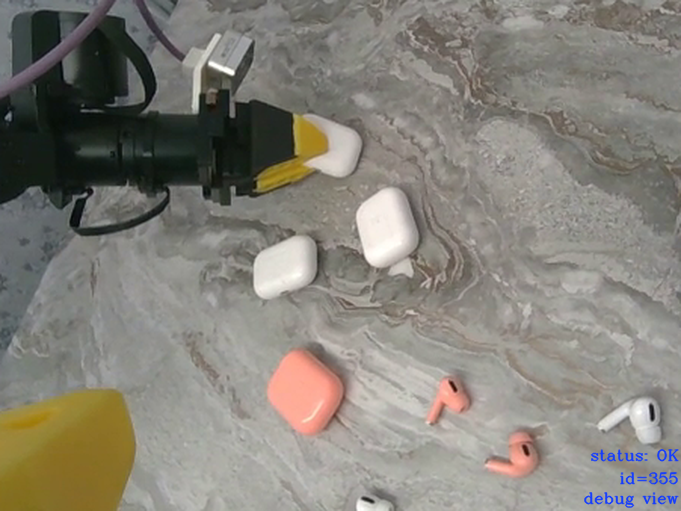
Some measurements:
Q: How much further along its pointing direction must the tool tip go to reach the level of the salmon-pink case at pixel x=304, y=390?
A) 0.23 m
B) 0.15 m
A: A) 0.23 m
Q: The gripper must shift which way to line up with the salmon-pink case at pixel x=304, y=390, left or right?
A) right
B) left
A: B) left
